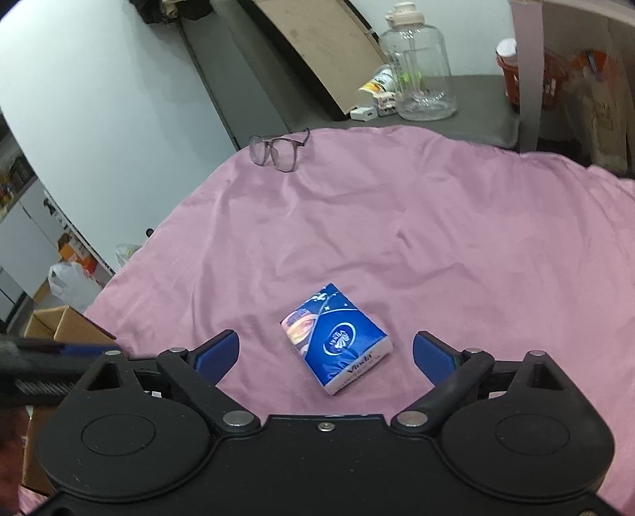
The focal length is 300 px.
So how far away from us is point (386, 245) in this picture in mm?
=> 262 mm
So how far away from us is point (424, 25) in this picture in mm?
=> 365 mm
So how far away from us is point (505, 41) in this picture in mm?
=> 333 mm
